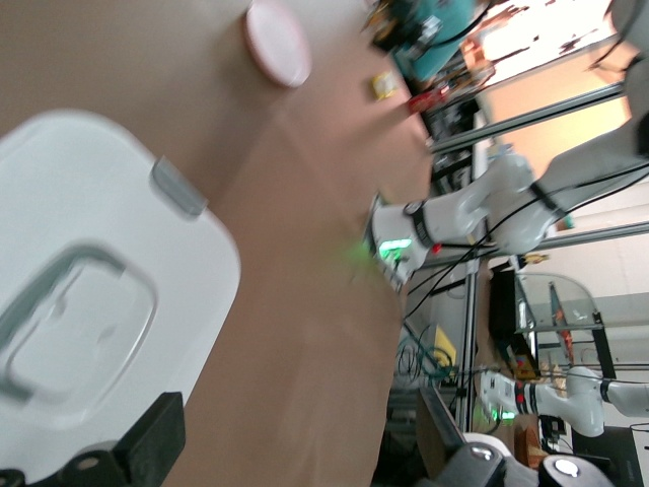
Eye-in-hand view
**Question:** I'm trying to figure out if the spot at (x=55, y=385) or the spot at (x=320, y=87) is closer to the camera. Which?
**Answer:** The spot at (x=55, y=385)

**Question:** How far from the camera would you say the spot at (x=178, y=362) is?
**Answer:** About 36.5 cm

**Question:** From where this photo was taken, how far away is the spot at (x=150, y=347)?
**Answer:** About 34.6 cm

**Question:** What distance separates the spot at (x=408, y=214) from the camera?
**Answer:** About 103.9 cm

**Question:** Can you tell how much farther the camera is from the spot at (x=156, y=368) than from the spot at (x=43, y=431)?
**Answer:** About 7.6 cm

